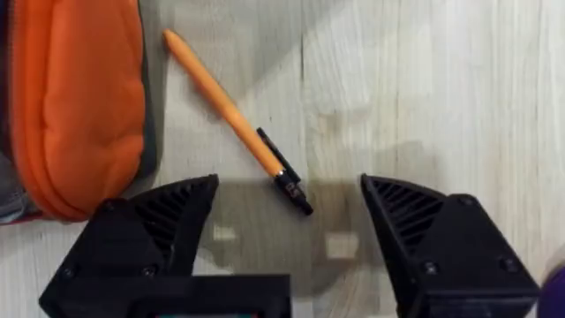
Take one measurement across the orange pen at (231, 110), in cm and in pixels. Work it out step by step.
Real size ≈ 14.5 cm
Opposite edges: (166, 30), (312, 210)
Apparent size = √((312 − 166)² + (210 − 30)²) = 232 px
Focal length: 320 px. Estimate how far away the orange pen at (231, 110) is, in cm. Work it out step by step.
Depth = focal length × real size ÷ apparent size = 320 × 14.5 ÷ 232 = 20.0 cm
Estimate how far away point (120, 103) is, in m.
0.174
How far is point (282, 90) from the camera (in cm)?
21.3
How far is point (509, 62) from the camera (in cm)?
23.2
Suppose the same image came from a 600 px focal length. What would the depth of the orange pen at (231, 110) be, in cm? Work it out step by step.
Depth = focal length × real size ÷ apparent size = 600 × 14.5 ÷ 232 = 37.5 cm
